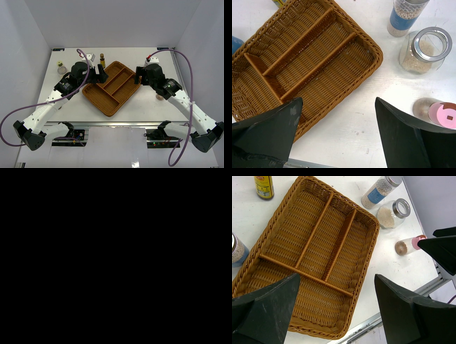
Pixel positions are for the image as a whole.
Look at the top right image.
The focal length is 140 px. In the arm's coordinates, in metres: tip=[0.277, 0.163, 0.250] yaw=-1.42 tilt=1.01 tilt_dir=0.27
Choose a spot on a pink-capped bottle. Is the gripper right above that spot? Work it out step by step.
Pink-capped bottle: pixel (438, 112)
Where the gripper would land: (356, 101)
Offset right in the picture ≈ 0.158 m
Offset up in the picture ≈ -0.018 m
Picture right, in the arm's axes = (cos(yaw), sin(yaw)) = (cos(-1.42), sin(-1.42)) = (0.150, -0.989)
Picture up, in the arm's axes = (-sin(yaw), cos(yaw)) = (0.989, 0.150)
Move = offset right × picture right + offset up × picture up = 0.158 × (0.150, -0.989) + (-0.018) × (0.989, 0.150) = (0.006, -0.159) m
New position = tip + move = (0.277, 0.163) + (0.006, -0.159) = (0.283, 0.004) m
Length of the move = √(0.006² + (-0.159)²) = 0.159 m
Lined up (within 0.02 m)? 0.159 ≥ 0.02, so no
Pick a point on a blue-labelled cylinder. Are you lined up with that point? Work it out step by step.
Blue-labelled cylinder: pixel (405, 17)
Where the gripper would land: (356, 101)
Offset right in the picture ≈ 0.109 m
Offset up in the picture ≈ 0.172 m
Picture right, in the arm's axes = (cos(yaw), sin(yaw)) = (cos(-1.42), sin(-1.42)) = (0.150, -0.989)
Picture up, in the arm's axes = (-sin(yaw), cos(yaw)) = (0.989, 0.150)
Move = offset right × picture right + offset up × picture up = 0.109 × (0.150, -0.989) + 0.172 × (0.989, 0.150) = (0.186, -0.082) m
New position = tip + move = (0.277, 0.163) + (0.186, -0.082) = (0.463, 0.081) m
Length of the move = √(0.186² + (-0.082)²) = 0.203 m
Lined up (within 0.02 m)? 0.203 ≥ 0.02, so no
